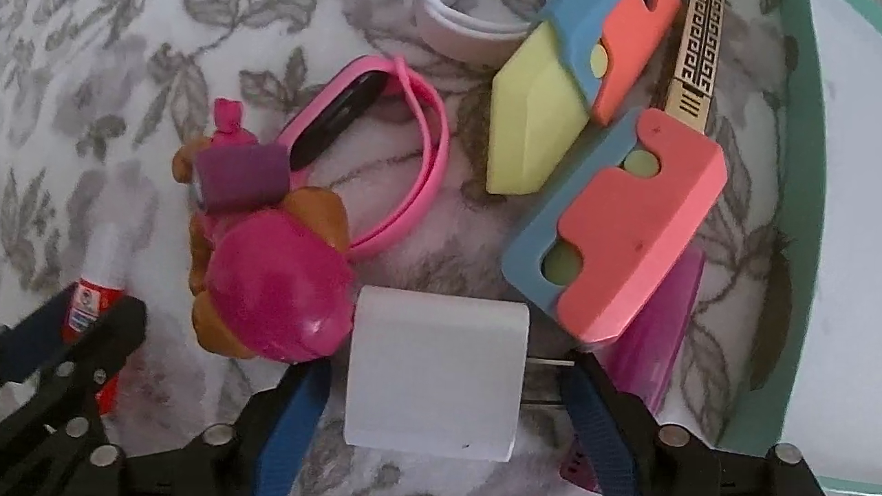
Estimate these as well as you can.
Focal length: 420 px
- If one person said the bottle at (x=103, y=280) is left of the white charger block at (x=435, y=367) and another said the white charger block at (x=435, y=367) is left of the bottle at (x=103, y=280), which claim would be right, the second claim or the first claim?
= the first claim
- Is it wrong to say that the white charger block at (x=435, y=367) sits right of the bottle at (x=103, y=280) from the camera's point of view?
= no
